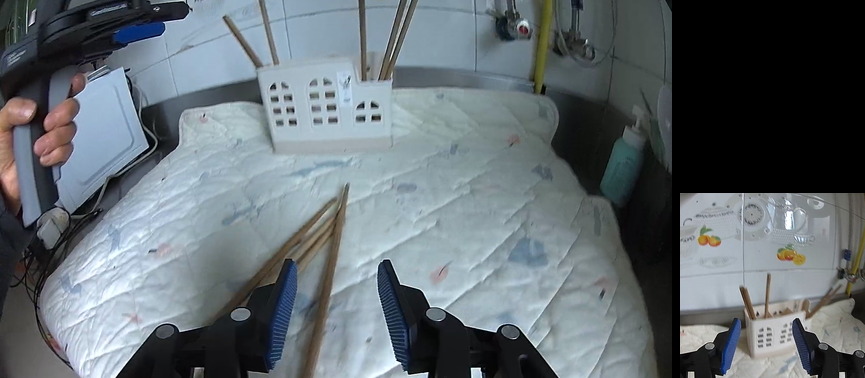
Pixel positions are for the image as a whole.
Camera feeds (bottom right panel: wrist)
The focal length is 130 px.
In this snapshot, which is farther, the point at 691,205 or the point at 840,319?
the point at 840,319

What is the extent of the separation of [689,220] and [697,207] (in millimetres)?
43

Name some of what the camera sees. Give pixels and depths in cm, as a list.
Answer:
- holder (775, 333): 31.2 cm

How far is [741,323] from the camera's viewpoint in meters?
0.385

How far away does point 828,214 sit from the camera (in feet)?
1.256

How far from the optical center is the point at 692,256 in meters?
0.301

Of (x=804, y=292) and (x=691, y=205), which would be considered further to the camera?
(x=804, y=292)

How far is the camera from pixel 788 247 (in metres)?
0.382

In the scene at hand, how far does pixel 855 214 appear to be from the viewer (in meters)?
0.418

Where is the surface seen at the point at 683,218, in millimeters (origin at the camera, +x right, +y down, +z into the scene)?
(-238, -183, 255)

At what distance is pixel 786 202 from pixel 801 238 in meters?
0.126

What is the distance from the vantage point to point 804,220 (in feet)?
1.202

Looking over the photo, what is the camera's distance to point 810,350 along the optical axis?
0.240 ft

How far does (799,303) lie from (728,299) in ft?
0.722

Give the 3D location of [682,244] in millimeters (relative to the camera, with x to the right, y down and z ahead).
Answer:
(-244, -113, 280)

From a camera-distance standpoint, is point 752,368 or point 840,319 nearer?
point 752,368

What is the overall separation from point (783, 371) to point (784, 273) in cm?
29.0

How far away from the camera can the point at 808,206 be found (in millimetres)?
353
